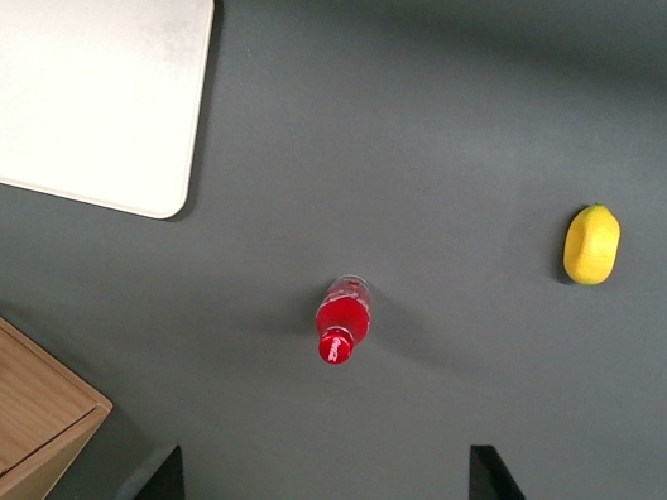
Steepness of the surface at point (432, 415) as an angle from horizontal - 0 degrees
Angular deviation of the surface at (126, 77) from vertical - 90 degrees
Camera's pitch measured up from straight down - 10 degrees
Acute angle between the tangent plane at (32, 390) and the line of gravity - 4 degrees
